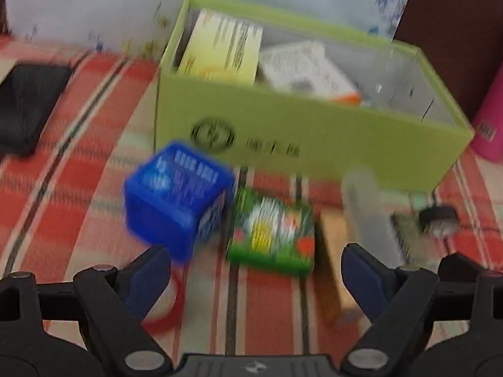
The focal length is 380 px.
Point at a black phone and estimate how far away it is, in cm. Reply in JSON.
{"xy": [19, 106], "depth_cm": 30.3}
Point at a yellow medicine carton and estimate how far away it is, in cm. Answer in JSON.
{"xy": [222, 48], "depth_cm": 33.6}
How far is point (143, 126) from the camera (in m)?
0.335
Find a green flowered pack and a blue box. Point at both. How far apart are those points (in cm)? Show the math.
Green flowered pack: at (271, 231), depth ~ 26.3 cm
Blue box: at (180, 195), depth ~ 22.3 cm
Difference across the image ~ 6.3 cm
Depth difference = 26.3 - 22.3 = 4.0 cm
Distance = sqrt(difference across the image**2 + depth difference**2) = sqrt(6.3**2 + 4.0**2) = 7.5 cm
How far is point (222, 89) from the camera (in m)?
0.267
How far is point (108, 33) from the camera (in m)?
0.415
